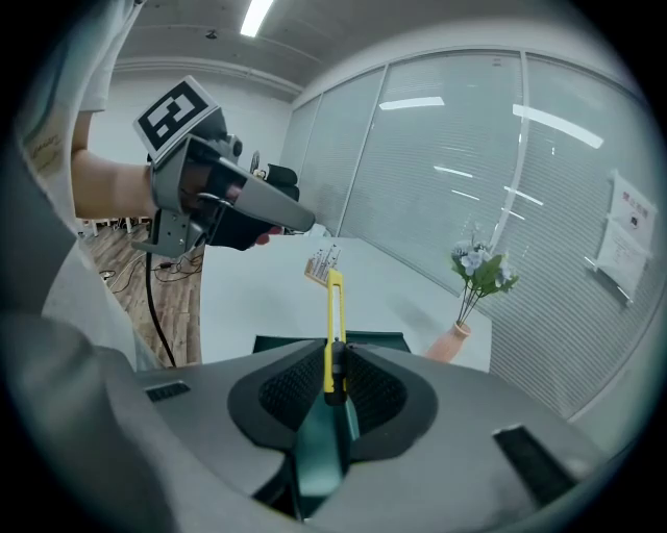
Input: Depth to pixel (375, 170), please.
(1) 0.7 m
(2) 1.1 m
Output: (2)
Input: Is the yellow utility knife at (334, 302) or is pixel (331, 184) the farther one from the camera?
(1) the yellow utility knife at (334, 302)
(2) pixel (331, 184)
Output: (2)
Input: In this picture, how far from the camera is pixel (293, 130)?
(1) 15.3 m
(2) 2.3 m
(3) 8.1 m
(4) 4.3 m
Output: (2)
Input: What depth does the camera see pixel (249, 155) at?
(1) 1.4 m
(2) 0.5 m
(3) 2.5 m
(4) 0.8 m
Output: (3)
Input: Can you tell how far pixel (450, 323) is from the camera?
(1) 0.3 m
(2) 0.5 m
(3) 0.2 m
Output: (2)
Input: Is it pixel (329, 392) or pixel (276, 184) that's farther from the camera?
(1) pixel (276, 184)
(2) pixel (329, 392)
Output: (1)
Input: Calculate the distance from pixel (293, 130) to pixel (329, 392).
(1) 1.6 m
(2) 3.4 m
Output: (2)
